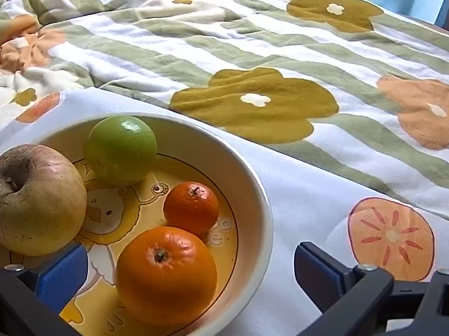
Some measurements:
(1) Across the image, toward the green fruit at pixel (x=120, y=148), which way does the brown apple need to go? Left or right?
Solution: right
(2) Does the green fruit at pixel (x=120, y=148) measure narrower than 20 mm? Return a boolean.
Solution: false
